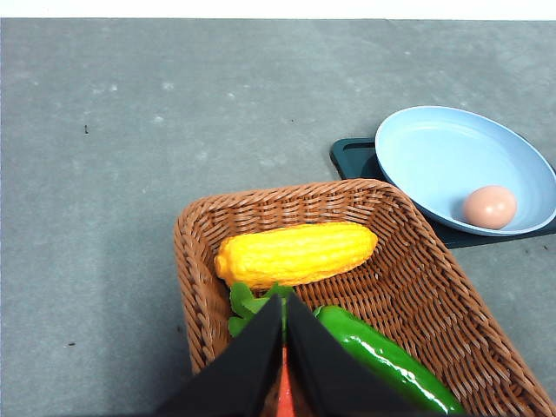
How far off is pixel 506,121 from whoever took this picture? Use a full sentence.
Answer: The distance from the camera to pixel 506,121 comes out to 0.579 m.
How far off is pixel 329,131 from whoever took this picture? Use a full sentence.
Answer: The distance from the camera to pixel 329,131 comes out to 0.503 m.
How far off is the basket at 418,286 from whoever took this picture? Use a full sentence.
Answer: The distance from the camera to the basket at 418,286 comes out to 0.312 m.
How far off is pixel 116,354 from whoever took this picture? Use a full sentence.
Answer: The distance from the camera to pixel 116,354 comes out to 0.285 m.
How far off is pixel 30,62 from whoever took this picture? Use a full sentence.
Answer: The distance from the camera to pixel 30,62 comes out to 0.517 m.
